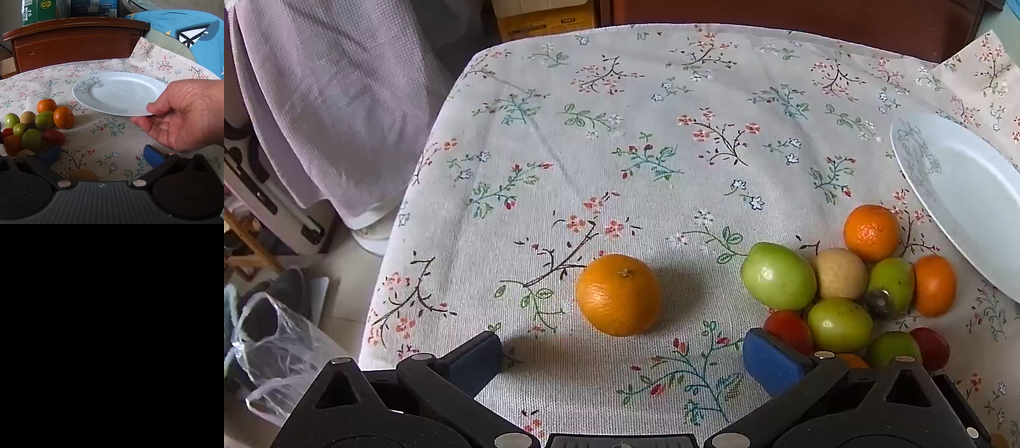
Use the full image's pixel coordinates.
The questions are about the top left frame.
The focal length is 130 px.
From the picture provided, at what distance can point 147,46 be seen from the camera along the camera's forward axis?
0.37 meters

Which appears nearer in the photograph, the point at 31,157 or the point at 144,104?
the point at 31,157

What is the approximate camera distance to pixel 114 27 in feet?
1.16

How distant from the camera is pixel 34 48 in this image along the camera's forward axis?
314mm

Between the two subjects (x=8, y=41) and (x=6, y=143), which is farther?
(x=8, y=41)

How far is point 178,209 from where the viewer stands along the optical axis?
0.04 meters

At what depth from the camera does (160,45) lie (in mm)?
346

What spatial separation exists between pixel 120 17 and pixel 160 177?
679mm

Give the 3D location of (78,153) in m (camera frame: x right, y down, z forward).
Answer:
(-0.040, 0.051, 0.147)

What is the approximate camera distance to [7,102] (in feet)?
0.74

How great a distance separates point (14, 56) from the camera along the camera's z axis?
1.001 ft

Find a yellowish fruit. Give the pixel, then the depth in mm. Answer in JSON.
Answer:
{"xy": [83, 174], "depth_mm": 105}

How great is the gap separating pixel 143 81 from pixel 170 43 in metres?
0.15

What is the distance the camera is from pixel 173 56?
0.29m

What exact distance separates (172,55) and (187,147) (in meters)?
0.27

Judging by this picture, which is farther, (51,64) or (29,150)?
(51,64)

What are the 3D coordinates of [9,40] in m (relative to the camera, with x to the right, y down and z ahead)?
(-0.309, -0.230, 0.256)

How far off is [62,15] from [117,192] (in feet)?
1.78
